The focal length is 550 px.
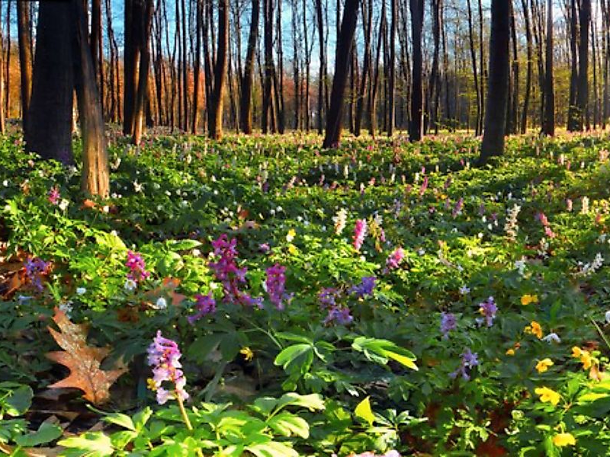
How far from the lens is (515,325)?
9.13ft

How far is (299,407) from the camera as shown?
2.23m

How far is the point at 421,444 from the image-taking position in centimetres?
211

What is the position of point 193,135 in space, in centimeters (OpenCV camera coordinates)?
(-333, -276, 1638)

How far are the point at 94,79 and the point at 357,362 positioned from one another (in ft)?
16.2

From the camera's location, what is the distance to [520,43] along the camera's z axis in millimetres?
41068

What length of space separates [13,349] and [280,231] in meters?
2.92

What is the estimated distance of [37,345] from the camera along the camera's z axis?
8.76ft

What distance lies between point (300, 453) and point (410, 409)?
0.59 m

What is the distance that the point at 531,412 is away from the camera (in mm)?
2084

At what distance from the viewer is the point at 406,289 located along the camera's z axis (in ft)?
13.6

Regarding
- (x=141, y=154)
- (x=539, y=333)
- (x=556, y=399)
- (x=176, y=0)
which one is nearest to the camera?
(x=556, y=399)

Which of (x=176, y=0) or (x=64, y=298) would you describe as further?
(x=176, y=0)

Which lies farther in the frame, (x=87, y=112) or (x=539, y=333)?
(x=87, y=112)

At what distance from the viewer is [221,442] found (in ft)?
4.90

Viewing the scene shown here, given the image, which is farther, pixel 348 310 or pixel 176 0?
pixel 176 0

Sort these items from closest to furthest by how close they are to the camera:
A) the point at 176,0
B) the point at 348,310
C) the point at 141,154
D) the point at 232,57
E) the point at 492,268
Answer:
the point at 348,310
the point at 492,268
the point at 141,154
the point at 176,0
the point at 232,57

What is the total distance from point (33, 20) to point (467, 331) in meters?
20.6

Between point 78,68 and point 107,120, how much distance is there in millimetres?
24654

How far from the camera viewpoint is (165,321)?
2.40m

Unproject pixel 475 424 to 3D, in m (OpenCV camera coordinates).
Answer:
(0.65, 0.75, 2.13)

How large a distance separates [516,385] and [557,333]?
80cm

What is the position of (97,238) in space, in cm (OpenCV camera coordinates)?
(-148, 7, 391)
